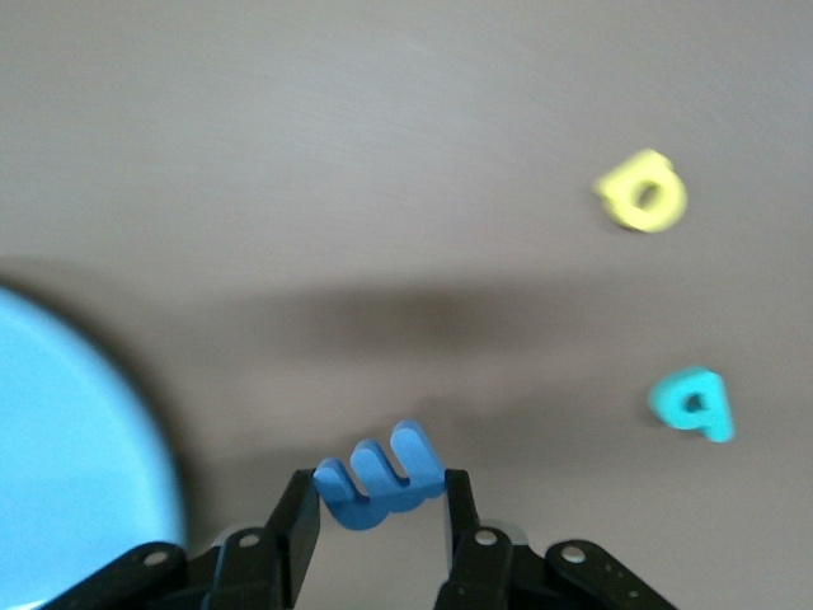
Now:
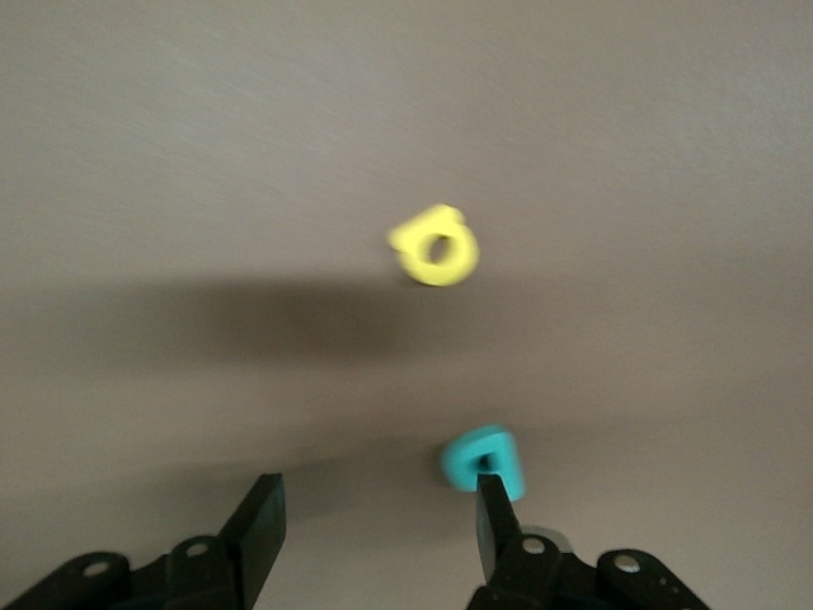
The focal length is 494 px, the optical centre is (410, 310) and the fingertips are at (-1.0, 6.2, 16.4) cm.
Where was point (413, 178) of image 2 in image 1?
[619, 128]
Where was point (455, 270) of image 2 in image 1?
[665, 213]
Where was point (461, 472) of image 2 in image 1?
[672, 408]
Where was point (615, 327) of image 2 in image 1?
out of view
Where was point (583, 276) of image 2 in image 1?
[801, 213]
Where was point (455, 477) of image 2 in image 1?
[664, 414]
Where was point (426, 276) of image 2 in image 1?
[635, 222]
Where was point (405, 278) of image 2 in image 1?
[612, 225]
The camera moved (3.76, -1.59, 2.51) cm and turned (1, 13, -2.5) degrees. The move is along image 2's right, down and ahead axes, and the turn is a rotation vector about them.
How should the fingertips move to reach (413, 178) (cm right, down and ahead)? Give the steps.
Same point in image 1: (619, 128)
Lens distortion: small
With the camera's turn undone = (619, 128) rotated by (-1, -13, 2.5) degrees = (503, 156)
Disparity in x = 503 − 413 = 90 px
Pixels from centre = 503 − 410 = 93 px
Depth = (focal length × move right − pixels from centre × move ahead) ÷ disparity = (494 × 3.76 − 93 × 2.51) ÷ 90 = (1857.44 − 233.43) ÷ 90 = 1624.01 ÷ 90 = 18.0 cm
Right of the camera = (x − centre x) × depth ÷ focal length = (413 − 410) × 18.0 ÷ 494 = 0.1 cm
Down from the camera = (y − centre y) × depth ÷ focal length = (178 − 310) × 18.0 ÷ 494 = -4.8 cm
From the fingertips = (right, down, depth) − fingertips = (0.1, -4.8, 18.0) − (-1.0, 6.2, 16.4) = (1.1, -11.0, 1.6) cm
If I closed now, would that point be between the fingertips? no
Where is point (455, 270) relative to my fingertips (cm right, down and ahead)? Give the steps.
Same point in image 1: (665, 213)
Lens distortion: small
With the camera's turn undone = (665, 213) rotated by (-1, -13, 2.5) degrees = (539, 238)
Disparity in x = 539 − 455 = 84 px
Pixels from centre = 539 − 410 = 129 px
Depth = (focal length × move right − pixels from centre × move ahead) ÷ disparity = (494 × 3.76 − 129 × 2.51) ÷ 84 = (1857.44 − 323.79) ÷ 84 = 1533.65 ÷ 84 = 18.3 cm
Right of the camera = (x − centre x) × depth ÷ focal length = (455 − 410) × 18.3 ÷ 494 = 1.7 cm
Down from the camera = (y − centre y) × depth ÷ focal length = (270 − 310) × 18.3 ÷ 494 = -1.5 cm
From the fingertips = (right, down, depth) − fingertips = (1.7, -1.5, 18.3) − (-1.0, 6.2, 16.4) = (2.7, -7.7, 1.9) cm
If I closed now, would that point be between the fingertips? no
